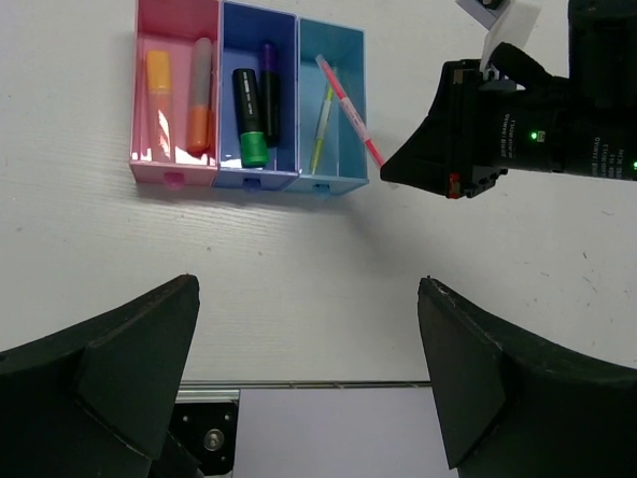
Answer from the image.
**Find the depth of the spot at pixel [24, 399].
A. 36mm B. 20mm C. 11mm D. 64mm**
D. 64mm

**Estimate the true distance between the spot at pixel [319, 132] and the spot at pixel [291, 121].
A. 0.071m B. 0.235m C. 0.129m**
A. 0.071m

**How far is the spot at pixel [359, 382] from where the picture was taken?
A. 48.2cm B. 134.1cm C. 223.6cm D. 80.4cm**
A. 48.2cm

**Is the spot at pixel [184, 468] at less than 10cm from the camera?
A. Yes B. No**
B. No

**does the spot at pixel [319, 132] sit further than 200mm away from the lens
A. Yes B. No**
A. Yes

